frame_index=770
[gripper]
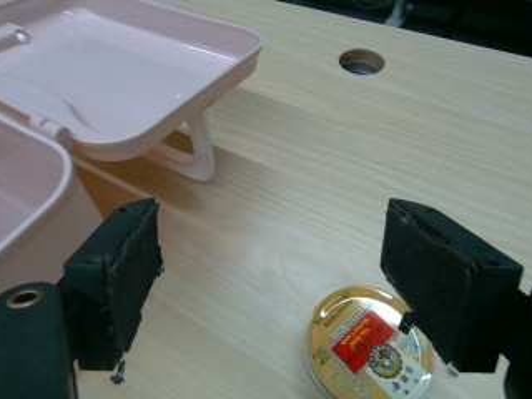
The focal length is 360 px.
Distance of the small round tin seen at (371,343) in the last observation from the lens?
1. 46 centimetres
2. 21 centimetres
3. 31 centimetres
2. 21 centimetres
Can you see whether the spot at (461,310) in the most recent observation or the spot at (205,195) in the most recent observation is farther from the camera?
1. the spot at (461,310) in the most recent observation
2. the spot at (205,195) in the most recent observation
2. the spot at (205,195) in the most recent observation
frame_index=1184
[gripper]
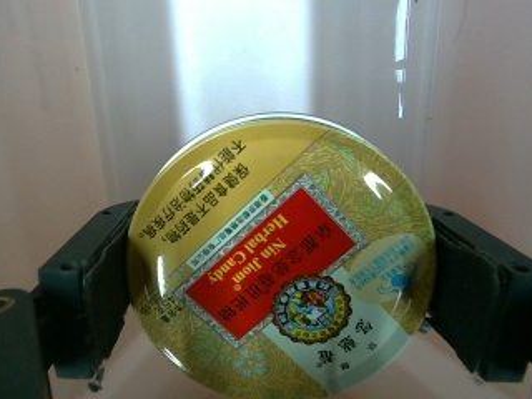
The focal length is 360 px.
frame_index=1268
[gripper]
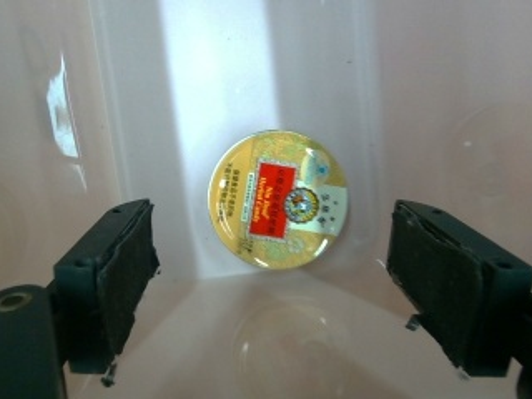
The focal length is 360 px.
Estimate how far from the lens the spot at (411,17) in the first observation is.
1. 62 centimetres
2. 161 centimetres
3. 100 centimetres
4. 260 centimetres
2. 161 centimetres
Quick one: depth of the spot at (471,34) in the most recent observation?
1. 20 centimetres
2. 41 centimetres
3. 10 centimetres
1. 20 centimetres
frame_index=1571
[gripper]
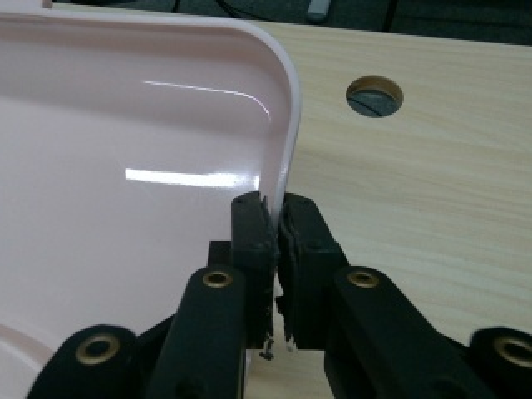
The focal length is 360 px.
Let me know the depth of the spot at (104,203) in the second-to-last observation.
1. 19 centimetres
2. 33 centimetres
1. 19 centimetres
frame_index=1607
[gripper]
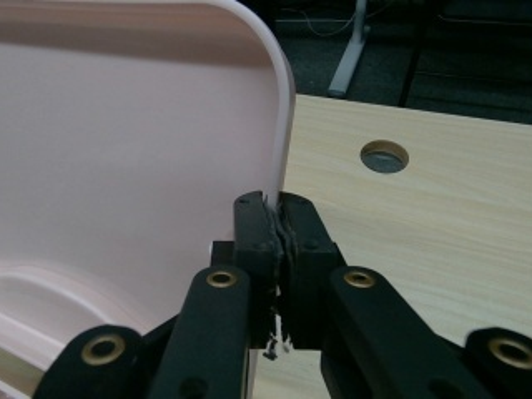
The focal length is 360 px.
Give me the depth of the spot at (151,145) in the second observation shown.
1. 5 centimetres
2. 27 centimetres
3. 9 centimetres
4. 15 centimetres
4. 15 centimetres
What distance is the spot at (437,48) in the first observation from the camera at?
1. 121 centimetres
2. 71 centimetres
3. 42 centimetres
3. 42 centimetres
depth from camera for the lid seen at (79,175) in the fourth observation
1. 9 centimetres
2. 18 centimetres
2. 18 centimetres
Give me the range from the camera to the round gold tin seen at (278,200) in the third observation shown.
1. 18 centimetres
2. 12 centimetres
1. 18 centimetres
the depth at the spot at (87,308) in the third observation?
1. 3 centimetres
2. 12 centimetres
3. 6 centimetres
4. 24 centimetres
3. 6 centimetres
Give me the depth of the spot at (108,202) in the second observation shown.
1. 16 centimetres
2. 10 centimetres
1. 16 centimetres
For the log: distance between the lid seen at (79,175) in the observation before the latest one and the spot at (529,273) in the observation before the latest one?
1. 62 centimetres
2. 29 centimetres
2. 29 centimetres
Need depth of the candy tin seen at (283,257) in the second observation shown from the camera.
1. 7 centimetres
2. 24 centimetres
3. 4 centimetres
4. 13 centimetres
1. 7 centimetres
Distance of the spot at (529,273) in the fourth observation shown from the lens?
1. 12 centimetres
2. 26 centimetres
2. 26 centimetres
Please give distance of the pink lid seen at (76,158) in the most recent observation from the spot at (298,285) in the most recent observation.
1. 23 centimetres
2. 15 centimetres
2. 15 centimetres
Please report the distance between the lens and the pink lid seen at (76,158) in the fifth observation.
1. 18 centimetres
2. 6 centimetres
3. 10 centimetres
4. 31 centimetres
1. 18 centimetres
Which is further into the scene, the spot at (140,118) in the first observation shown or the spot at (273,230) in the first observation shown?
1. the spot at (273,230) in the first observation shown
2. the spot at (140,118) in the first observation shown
1. the spot at (273,230) in the first observation shown
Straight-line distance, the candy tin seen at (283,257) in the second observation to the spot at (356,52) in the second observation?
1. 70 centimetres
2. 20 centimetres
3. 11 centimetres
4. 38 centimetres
3. 11 centimetres
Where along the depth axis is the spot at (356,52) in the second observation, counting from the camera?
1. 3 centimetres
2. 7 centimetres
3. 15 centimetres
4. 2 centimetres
3. 15 centimetres
